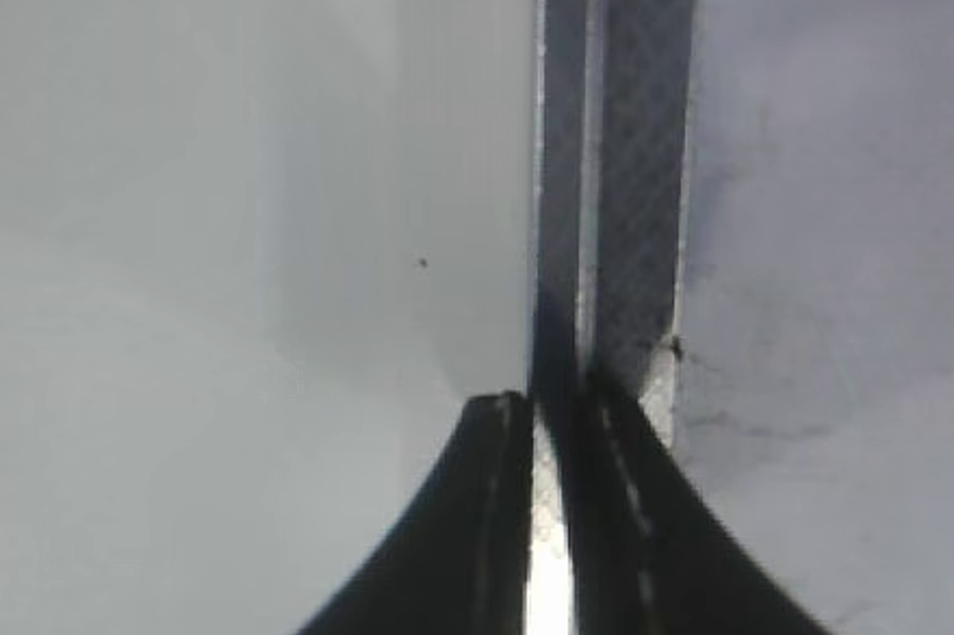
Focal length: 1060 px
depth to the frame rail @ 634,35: 12.3 cm
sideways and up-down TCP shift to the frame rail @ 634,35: right 0.9 cm, up 4.9 cm
